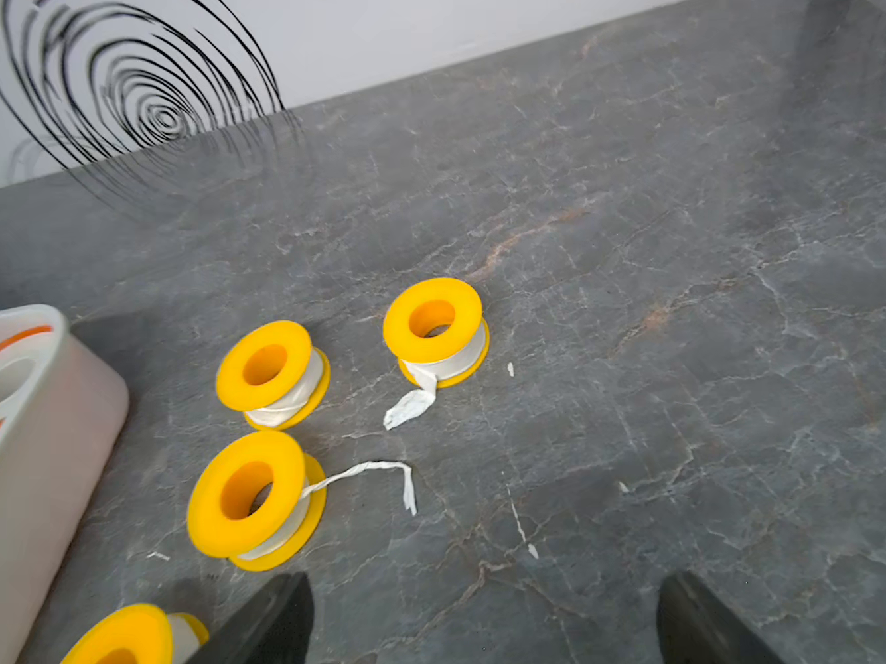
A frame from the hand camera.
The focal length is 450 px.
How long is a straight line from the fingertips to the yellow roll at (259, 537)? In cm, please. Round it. 15
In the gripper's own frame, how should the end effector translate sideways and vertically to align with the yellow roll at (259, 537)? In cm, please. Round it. 10 to the left / 7 down
